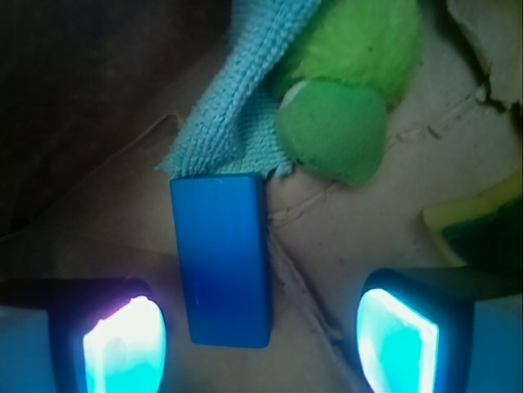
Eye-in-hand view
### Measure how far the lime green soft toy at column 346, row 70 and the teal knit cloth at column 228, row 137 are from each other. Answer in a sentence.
That's roughly 48 millimetres.

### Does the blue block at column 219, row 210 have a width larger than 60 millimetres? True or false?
False

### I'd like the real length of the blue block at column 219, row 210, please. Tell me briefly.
76 millimetres, roughly.

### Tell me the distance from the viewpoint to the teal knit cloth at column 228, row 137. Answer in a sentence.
That's 103 millimetres.

